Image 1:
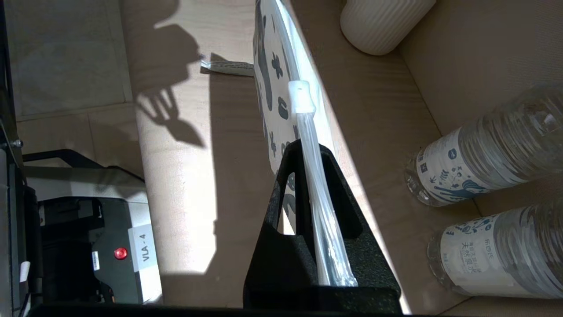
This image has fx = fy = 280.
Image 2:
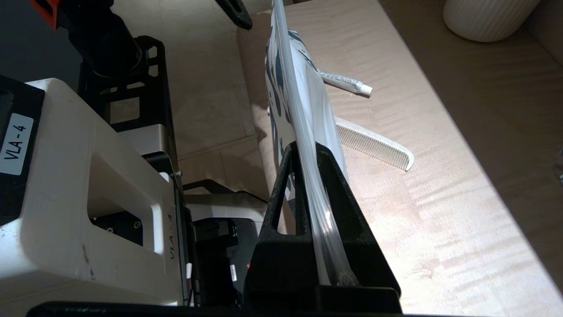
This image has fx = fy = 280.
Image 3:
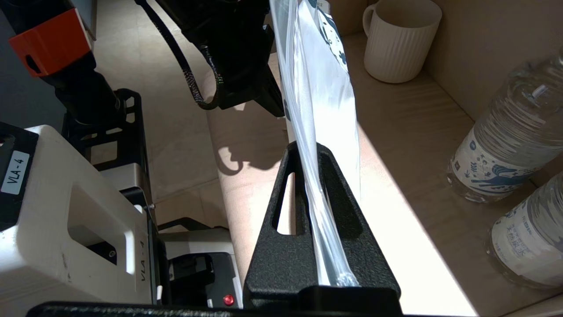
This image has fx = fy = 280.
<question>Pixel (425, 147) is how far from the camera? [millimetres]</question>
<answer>370</answer>
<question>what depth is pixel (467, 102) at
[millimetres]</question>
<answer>390</answer>
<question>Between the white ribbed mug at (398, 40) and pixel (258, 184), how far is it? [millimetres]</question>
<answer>267</answer>
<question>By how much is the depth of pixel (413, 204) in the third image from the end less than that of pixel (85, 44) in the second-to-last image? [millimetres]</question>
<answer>112</answer>
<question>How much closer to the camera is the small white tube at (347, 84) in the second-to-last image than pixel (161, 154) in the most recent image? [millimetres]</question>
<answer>1057</answer>
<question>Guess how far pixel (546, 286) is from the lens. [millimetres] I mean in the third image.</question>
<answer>250</answer>
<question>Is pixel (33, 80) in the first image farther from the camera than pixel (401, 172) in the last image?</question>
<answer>yes</answer>
